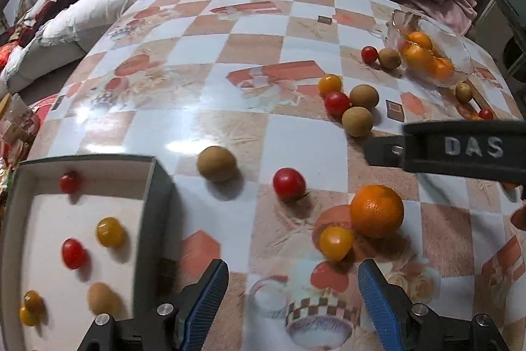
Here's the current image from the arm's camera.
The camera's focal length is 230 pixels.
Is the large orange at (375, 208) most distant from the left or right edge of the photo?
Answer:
left
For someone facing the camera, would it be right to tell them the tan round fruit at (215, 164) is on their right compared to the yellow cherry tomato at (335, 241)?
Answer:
yes
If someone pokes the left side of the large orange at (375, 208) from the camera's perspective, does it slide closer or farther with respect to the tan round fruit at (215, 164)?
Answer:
farther
